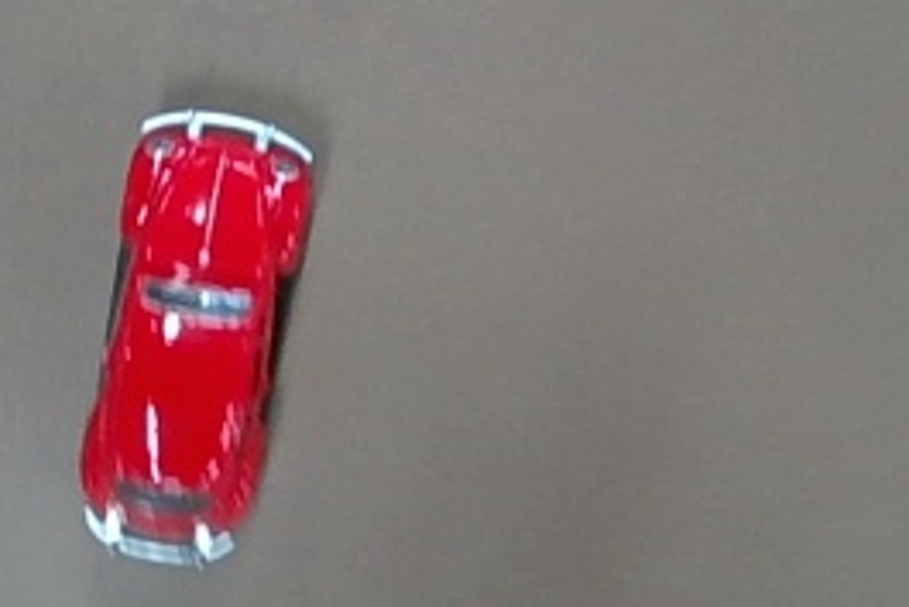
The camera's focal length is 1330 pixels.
The toy at <221, 186> width (mm)?
41
Whats the length of the toy at <221, 186>
(in mm)
118
Give the depth of the toy at <221, 186> relative to the camera. (in mm)
324
